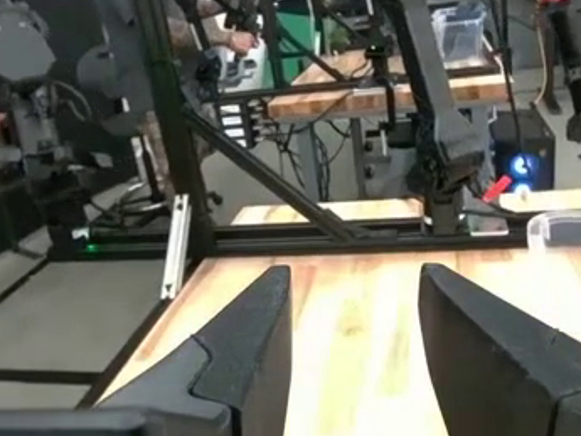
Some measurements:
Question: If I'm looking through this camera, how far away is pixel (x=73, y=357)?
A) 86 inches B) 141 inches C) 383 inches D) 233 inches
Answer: A) 86 inches

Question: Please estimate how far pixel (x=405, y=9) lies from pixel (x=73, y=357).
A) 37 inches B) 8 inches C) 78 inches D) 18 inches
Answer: C) 78 inches

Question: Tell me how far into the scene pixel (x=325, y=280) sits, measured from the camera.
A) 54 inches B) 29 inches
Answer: B) 29 inches

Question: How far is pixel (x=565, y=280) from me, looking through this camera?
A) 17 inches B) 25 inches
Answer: B) 25 inches

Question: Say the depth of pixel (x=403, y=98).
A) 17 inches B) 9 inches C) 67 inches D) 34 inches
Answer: C) 67 inches

